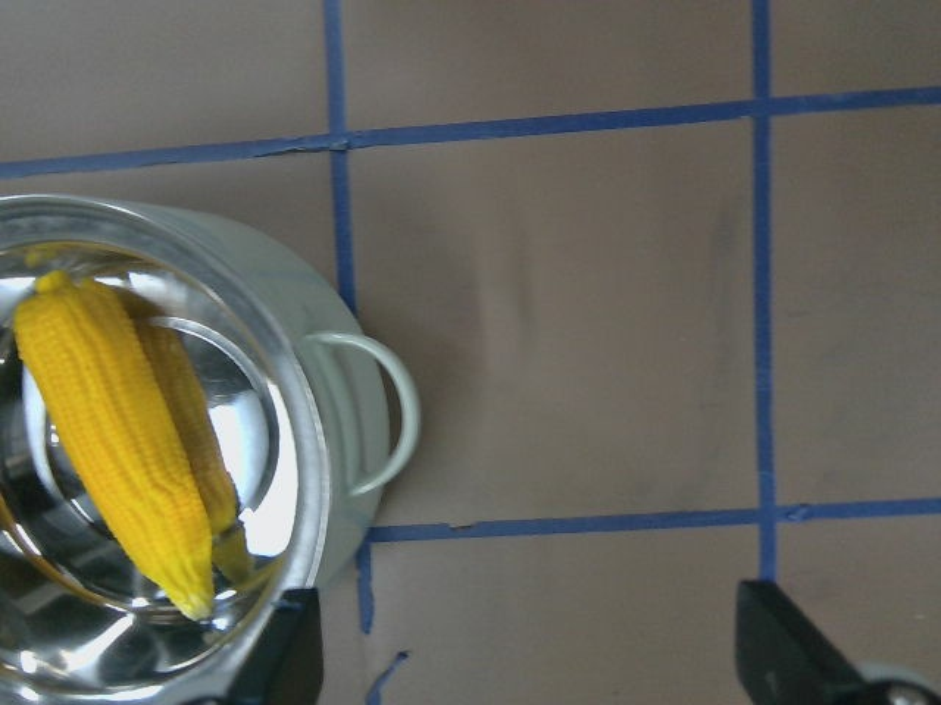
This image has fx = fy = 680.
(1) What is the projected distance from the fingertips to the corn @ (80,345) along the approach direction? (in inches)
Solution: 6.4 inches
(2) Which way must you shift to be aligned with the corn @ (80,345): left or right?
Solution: left
